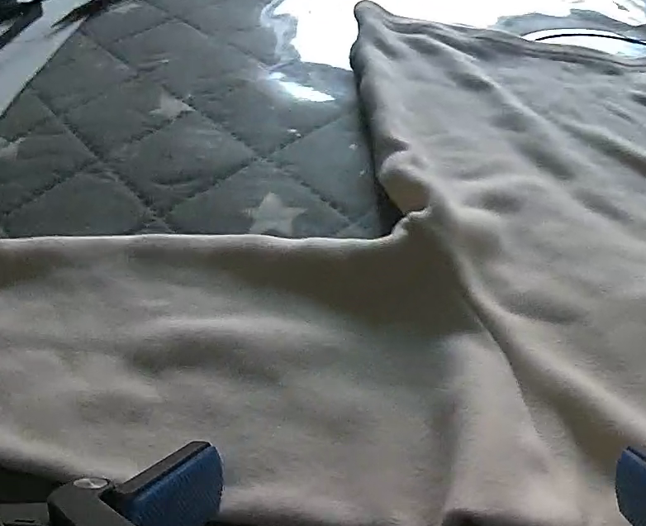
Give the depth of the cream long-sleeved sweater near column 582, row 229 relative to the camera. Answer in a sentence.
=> In camera coordinates, the cream long-sleeved sweater near column 582, row 229 has a depth of 231 millimeters.
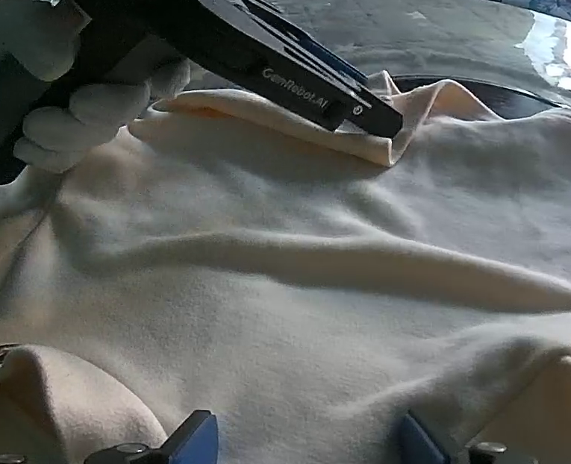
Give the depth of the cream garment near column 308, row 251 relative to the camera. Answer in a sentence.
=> In camera coordinates, the cream garment near column 308, row 251 has a depth of 226 millimeters.
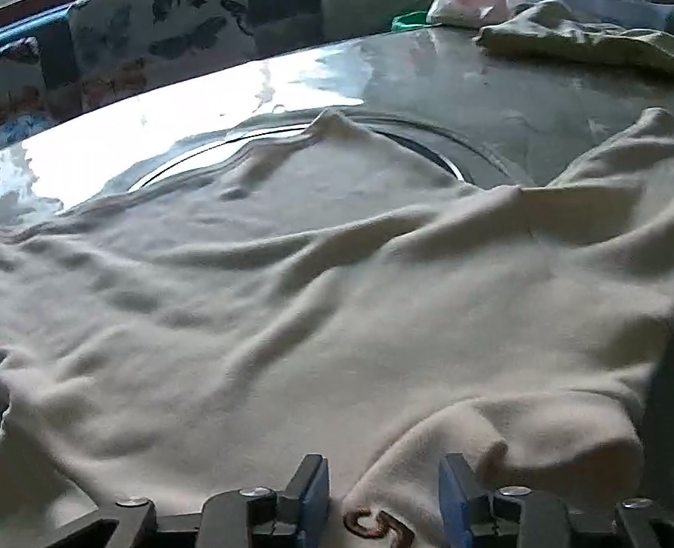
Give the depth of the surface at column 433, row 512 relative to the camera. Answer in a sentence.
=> In camera coordinates, the surface at column 433, row 512 has a depth of 150 millimeters.
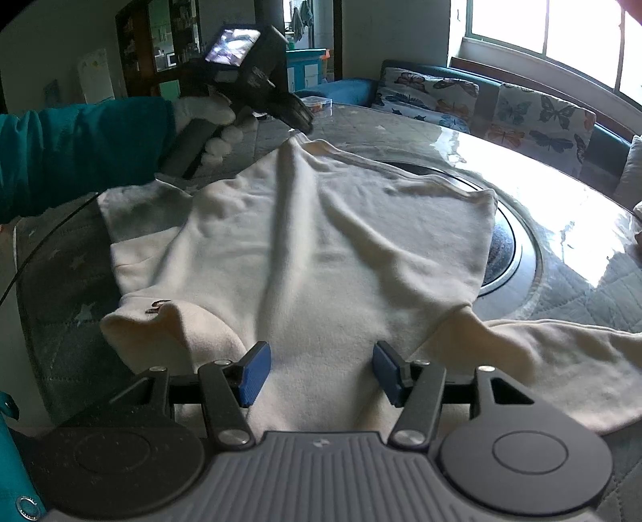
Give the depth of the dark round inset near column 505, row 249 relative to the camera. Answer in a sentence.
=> In camera coordinates, the dark round inset near column 505, row 249 has a depth of 244 millimeters.
